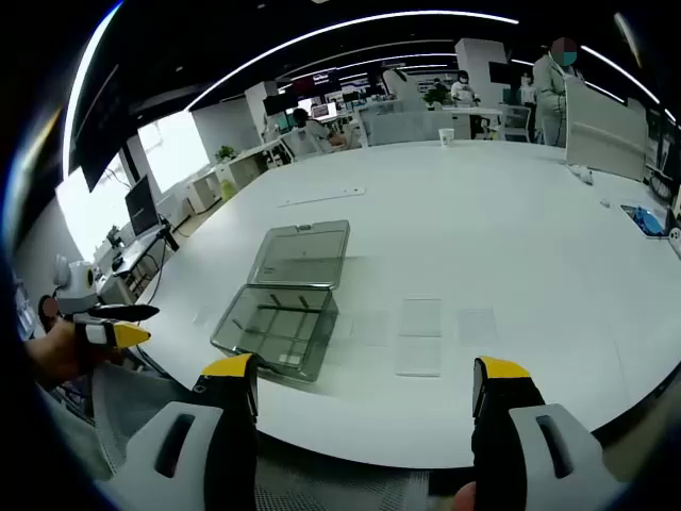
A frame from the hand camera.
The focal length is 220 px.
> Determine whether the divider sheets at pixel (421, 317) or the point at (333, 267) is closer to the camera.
divider sheets at pixel (421, 317)
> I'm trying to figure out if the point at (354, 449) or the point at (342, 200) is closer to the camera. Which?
point at (354, 449)
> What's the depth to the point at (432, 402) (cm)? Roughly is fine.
19
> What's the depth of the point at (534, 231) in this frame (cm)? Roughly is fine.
33
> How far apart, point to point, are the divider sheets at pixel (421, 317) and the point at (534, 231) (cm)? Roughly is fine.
30
